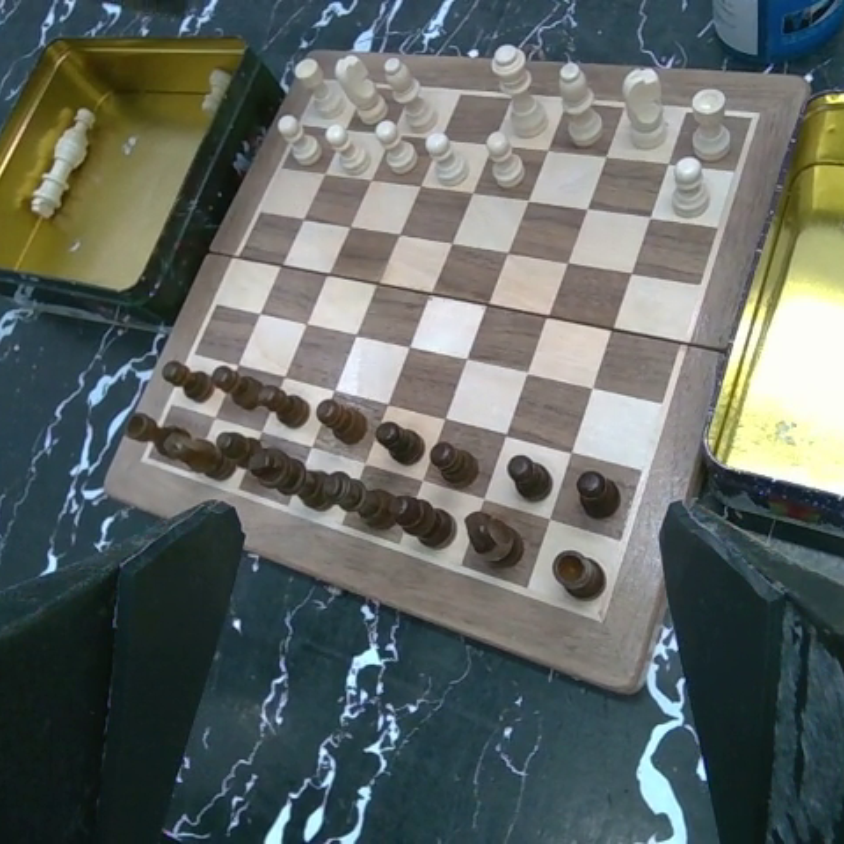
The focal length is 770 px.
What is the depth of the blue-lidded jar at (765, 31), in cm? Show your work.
Physical size ≈ 5.5 cm
Opposite edges: (718, 31), (834, 31)
Size in the image = 834 − 718 = 116 px
Distance = focal length × physical size ÷ size in the image = 770 × 5.5 ÷ 116 = 36.5 cm
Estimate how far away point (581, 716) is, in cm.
31.2
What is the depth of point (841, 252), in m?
0.336
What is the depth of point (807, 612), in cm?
8.8
